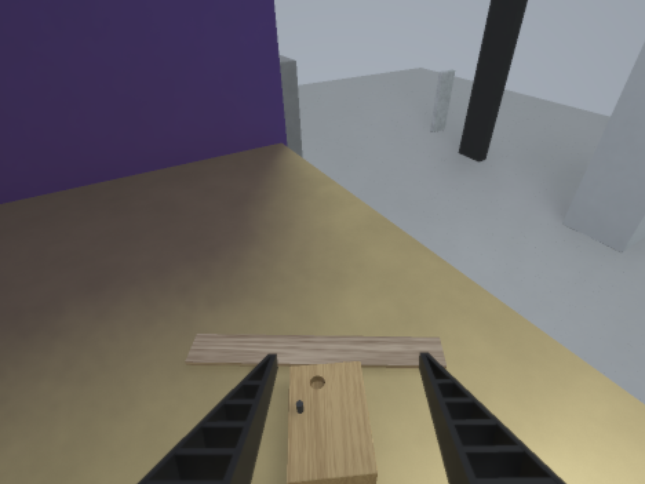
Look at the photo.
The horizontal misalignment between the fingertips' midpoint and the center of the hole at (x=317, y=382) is 79 mm.
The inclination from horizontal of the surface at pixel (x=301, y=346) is 0°.
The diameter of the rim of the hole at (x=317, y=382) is 12 mm.
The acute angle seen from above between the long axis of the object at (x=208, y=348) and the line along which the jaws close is 1°.
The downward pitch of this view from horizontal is 36°.
